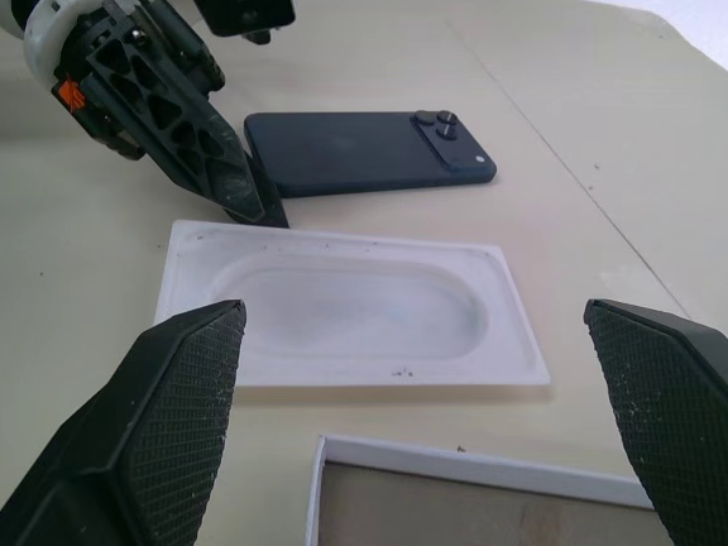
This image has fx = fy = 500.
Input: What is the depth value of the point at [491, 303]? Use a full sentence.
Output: The point at [491, 303] has a depth from the camera of 260 millimeters.
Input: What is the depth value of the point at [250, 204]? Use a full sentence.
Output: The point at [250, 204] has a depth from the camera of 237 millimeters.
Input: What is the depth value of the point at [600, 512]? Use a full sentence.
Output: The point at [600, 512] has a depth from the camera of 188 millimeters.
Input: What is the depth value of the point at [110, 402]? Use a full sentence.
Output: The point at [110, 402] has a depth from the camera of 63 millimeters.
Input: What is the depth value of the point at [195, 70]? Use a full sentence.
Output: The point at [195, 70] has a depth from the camera of 228 millimeters.
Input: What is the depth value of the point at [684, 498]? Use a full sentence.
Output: The point at [684, 498] has a depth from the camera of 69 millimeters.
